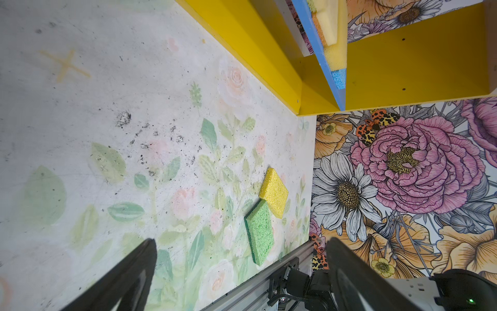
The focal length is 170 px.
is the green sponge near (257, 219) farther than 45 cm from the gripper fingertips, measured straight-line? no
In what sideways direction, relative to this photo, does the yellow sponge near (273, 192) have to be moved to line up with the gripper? left
